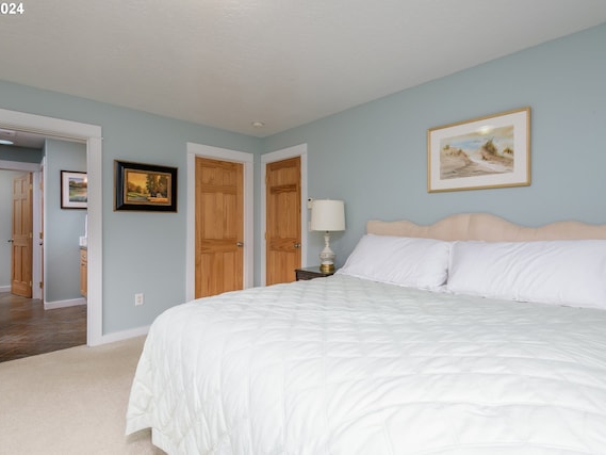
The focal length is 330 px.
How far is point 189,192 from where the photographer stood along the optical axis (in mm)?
4026

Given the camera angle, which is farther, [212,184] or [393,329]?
[212,184]

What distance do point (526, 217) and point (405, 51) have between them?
1.45 meters

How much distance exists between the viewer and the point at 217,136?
14.0 feet

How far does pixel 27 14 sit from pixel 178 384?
2267mm

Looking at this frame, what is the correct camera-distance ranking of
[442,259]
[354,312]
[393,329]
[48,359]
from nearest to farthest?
[393,329], [354,312], [442,259], [48,359]

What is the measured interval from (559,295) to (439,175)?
138 centimetres

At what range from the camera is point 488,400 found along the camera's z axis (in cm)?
75

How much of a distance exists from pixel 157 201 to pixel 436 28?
3.15 metres

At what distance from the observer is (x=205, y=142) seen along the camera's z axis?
4143 mm

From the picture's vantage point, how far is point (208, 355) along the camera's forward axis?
1285mm

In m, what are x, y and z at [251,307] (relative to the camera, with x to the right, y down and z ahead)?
(-0.25, 0.39, 1.65)

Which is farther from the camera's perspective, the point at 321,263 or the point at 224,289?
the point at 224,289

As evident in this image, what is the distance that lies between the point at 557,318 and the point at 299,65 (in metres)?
2.31

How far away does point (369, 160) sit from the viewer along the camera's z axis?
333 centimetres

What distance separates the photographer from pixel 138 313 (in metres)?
3.67

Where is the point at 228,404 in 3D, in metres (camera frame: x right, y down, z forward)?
(-0.25, 0.59, 1.11)

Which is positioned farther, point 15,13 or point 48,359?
point 48,359

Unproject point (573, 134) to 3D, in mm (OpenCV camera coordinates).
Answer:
(1738, -595, 2065)

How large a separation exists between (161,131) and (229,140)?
84cm

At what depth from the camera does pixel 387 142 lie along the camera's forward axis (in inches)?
124

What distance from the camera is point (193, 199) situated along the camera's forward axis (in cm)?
406

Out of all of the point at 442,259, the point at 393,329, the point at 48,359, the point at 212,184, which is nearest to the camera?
the point at 393,329
